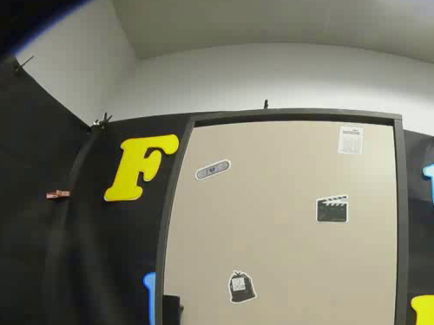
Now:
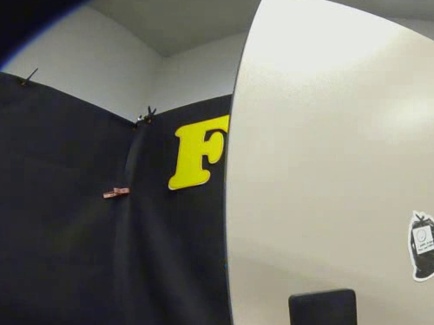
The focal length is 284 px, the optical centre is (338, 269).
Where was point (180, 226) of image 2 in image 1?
[108, 238]
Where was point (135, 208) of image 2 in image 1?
[72, 213]
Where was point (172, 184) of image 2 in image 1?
[107, 195]
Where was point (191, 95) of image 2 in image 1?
[147, 107]
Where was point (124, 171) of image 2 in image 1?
[69, 174]
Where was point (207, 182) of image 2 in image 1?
[138, 199]
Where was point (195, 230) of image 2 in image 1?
[120, 243]
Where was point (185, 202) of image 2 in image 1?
[116, 215]
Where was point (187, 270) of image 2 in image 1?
[108, 280]
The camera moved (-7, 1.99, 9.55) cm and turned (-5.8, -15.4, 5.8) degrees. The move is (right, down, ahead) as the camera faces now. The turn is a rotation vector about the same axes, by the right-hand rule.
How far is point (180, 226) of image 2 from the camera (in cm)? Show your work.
In image 1: (108, 238)
Lens distortion: too large to triangulate
Estimated depth ≈ 80.9 cm
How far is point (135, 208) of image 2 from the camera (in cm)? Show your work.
In image 1: (72, 213)
Lens distortion: too large to triangulate
Estimated depth ≈ 79.4 cm
